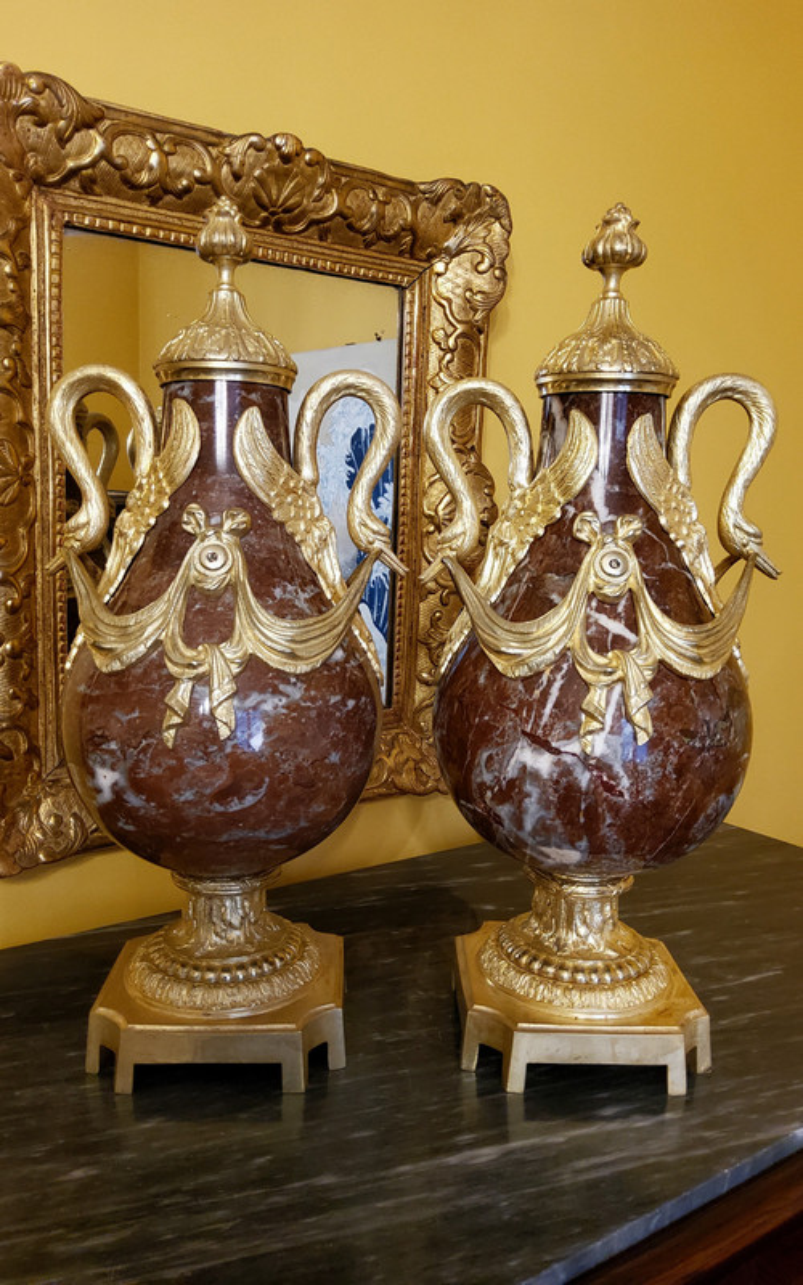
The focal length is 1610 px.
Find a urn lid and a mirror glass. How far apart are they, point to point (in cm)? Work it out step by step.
Urn lid: pixel (609, 325), depth ≈ 100.8 cm
Mirror glass: pixel (278, 304), depth ≈ 123.2 cm
Offset across the image ≈ 23.3 cm
Depth offset = 123.2 - 100.8 = 22.4 cm
Distance = √(offset across the image² + depth offset²) = √(23.3² + 22.4²) = 32.3 cm
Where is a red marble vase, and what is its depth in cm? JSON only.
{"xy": [591, 649], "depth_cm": 96.5}
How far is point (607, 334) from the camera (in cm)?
100.2
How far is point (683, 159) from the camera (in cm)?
154.5
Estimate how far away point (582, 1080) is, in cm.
102.6
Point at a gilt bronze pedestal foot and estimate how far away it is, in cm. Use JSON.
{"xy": [222, 990], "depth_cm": 101.1}
